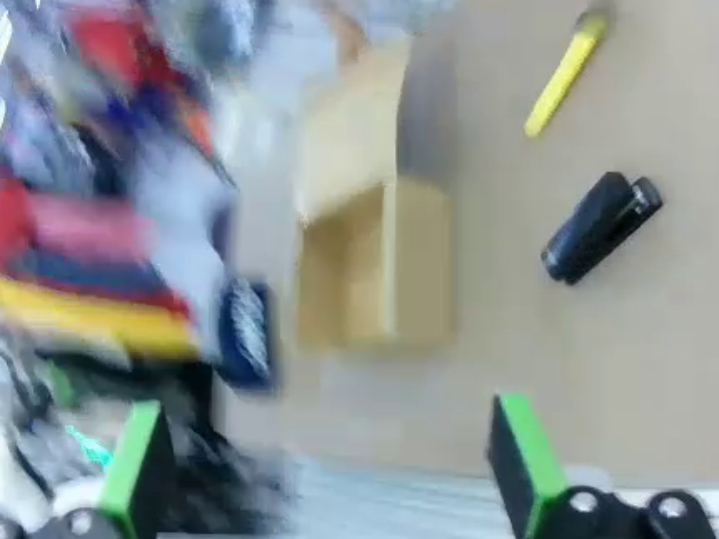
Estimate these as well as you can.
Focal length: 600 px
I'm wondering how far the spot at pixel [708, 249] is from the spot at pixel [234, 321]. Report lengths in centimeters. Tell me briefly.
Straight-line distance, the spot at pixel [234, 321] to the spot at pixel [708, 249]: 85.2 centimeters.
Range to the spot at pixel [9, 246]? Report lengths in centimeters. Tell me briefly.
The distance between the lens and the spot at pixel [9, 246] is 193.2 centimeters.
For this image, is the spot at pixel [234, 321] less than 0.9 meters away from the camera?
no
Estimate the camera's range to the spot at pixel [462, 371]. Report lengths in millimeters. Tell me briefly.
The camera is separated from the spot at pixel [462, 371] by 656 millimeters.
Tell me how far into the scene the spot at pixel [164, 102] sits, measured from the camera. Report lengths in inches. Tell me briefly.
In camera coordinates, the spot at pixel [164, 102] has a depth of 166.9 inches.
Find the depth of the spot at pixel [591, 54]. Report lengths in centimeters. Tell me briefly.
The spot at pixel [591, 54] has a depth from the camera of 55.4 centimeters.
